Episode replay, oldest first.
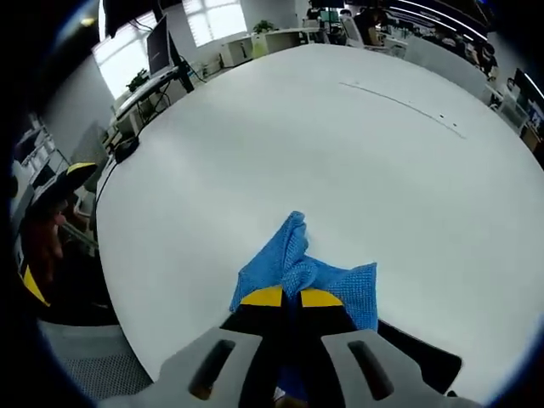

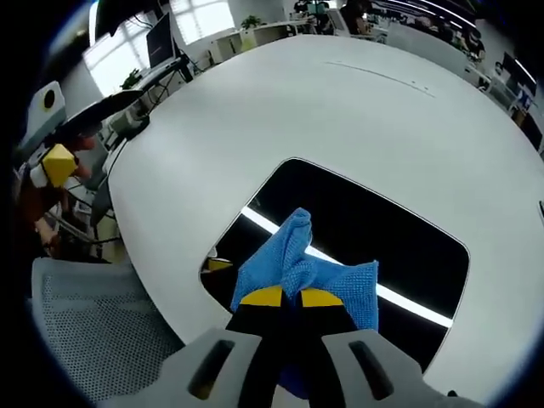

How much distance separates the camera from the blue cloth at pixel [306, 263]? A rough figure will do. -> 4 inches
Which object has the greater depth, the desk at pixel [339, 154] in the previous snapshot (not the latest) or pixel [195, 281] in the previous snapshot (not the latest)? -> The desk at pixel [339, 154] in the previous snapshot (not the latest)
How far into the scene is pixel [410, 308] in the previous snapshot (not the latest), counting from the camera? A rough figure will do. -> 4 inches
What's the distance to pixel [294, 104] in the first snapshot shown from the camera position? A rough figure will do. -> 11 inches
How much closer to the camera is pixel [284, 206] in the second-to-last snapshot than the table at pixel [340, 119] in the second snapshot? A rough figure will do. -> 2 inches
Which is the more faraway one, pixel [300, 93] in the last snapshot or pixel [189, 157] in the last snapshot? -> Pixel [300, 93] in the last snapshot
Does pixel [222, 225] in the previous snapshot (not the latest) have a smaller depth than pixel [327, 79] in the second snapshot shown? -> Yep
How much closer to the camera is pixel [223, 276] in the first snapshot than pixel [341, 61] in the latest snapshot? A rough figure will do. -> 8 inches
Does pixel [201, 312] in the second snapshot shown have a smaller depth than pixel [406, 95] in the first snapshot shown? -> Yep
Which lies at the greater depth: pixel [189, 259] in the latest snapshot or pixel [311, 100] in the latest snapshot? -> Pixel [311, 100] in the latest snapshot
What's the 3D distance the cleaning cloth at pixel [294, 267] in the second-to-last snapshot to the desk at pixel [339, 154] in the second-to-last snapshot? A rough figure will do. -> 6 inches
